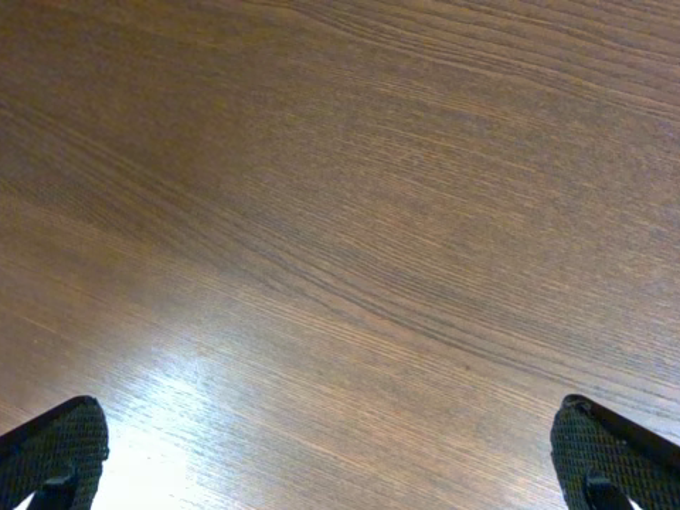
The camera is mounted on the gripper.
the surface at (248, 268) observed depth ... 32.0 centimetres
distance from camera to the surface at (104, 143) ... 33.3 centimetres
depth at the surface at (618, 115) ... 25.5 centimetres
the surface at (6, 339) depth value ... 38.2 centimetres
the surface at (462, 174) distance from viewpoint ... 27.9 centimetres
